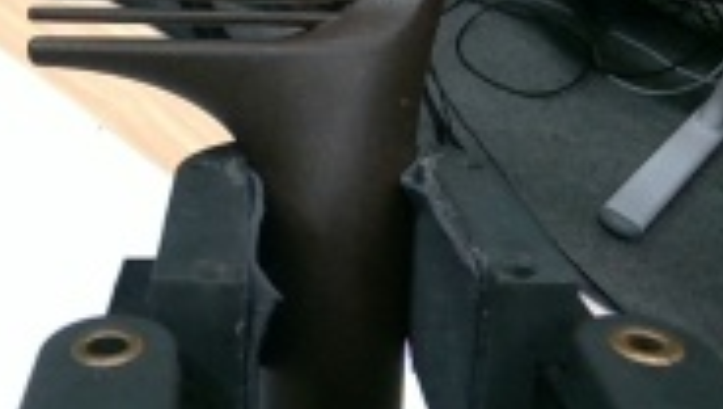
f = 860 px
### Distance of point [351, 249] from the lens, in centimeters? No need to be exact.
9 cm, roughly.

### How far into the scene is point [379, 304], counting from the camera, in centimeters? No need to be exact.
Roughly 9 cm from the viewpoint.

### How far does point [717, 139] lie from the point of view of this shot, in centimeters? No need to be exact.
I'd say 155 cm.

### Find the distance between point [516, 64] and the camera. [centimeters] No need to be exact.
The camera is 167 cm from point [516, 64].

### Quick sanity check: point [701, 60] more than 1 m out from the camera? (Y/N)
Y.

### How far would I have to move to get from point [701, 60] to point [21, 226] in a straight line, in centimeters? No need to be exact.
Roughly 165 cm.

